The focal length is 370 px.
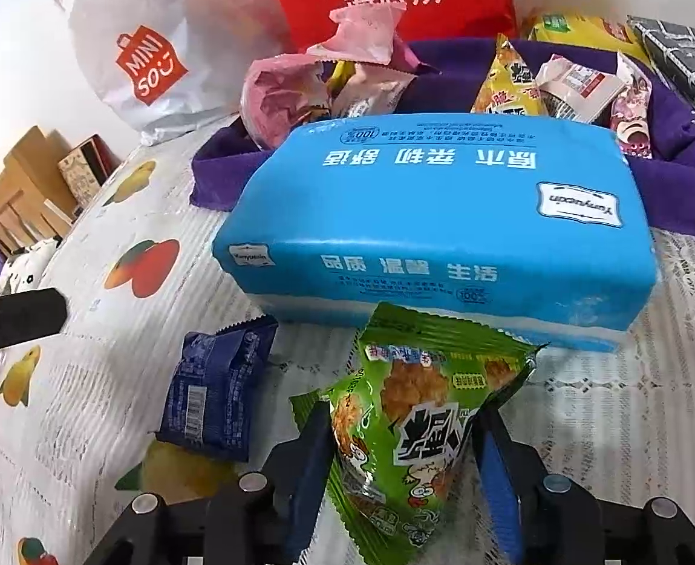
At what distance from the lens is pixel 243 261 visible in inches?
5.41

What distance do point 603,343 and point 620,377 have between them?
18mm

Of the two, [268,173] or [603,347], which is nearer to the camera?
[603,347]

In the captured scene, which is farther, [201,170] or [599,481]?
[201,170]

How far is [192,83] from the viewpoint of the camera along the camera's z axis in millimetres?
352

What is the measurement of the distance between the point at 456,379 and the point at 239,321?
0.418 ft

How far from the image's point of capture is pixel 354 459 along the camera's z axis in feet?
0.300

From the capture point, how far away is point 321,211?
0.410 feet

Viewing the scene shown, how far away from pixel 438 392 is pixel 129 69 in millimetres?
487

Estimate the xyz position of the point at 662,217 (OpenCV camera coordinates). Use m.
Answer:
(0.159, -0.039, 0.140)

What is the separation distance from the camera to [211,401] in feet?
0.463

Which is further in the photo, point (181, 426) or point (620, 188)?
point (181, 426)

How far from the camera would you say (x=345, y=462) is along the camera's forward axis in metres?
0.095

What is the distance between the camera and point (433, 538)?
3.87 inches

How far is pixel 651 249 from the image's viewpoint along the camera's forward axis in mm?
81

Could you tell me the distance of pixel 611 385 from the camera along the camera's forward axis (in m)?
0.110

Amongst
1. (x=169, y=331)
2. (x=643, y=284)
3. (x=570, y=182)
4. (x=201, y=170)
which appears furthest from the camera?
(x=201, y=170)

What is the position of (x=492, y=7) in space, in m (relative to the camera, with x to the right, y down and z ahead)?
(0.116, -0.254, 0.251)

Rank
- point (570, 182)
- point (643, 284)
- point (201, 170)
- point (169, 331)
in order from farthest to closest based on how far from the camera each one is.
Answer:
1. point (201, 170)
2. point (169, 331)
3. point (570, 182)
4. point (643, 284)

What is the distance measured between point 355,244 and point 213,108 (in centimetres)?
37.2

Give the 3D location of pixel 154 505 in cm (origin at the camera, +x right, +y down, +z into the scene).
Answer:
(-4.6, 4.7, 6.5)

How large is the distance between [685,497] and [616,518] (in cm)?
6.6

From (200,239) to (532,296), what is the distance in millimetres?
214
